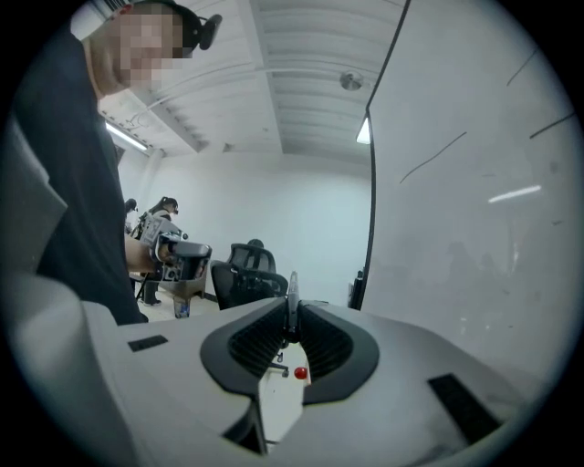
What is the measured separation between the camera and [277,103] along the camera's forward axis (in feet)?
4.347

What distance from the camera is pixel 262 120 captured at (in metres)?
1.622

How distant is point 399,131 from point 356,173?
2128 mm

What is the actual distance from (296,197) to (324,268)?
1.079 meters

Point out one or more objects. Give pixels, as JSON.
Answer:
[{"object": "tray", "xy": [276, 401]}, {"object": "thin dark marker", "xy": [293, 310]}]

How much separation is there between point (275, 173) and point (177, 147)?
2.281m

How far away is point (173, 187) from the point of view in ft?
7.144

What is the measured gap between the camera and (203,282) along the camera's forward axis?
202.6 cm

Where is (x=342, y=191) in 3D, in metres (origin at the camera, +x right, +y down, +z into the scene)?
(0.736, -0.591, 1.937)

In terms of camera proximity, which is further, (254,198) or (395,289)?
(254,198)

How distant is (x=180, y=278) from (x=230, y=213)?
76.27 inches

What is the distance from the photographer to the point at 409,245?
0.165 m

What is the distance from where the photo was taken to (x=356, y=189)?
1.936 meters

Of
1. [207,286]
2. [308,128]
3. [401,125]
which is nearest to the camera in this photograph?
[401,125]

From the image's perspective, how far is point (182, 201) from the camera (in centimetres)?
212.0

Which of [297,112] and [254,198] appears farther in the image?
[254,198]

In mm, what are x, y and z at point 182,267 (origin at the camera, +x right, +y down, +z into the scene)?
(-248, 81, 255)

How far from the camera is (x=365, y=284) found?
28.8cm
